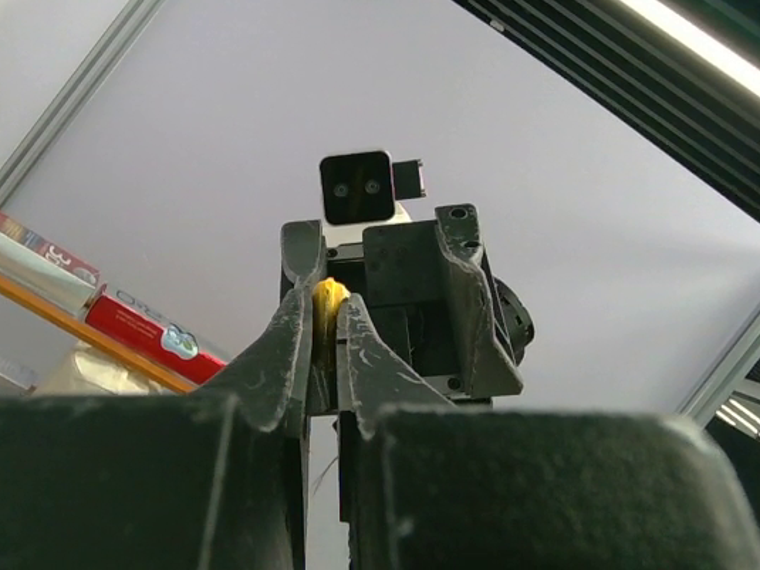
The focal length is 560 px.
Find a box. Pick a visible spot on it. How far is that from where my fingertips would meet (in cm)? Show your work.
Where the fingertips would meet: pixel (323, 307), depth: about 14.9 cm
Box: pixel (118, 314), depth: about 63.3 cm
Forward = object depth - fingertip depth = 63.3 - 14.9 = 48.4 cm
Right of the fingertips: about -24.1 cm
Down from the fingertips: about 7.2 cm
Distance = sqrt(forward^2 + right^2 + down^2) = sqrt(48.4^2 + (-24.1)^2 + 7.2^2) = 54.5 cm
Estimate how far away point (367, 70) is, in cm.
88.3
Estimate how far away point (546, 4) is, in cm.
321.3
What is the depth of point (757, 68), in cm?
243.7
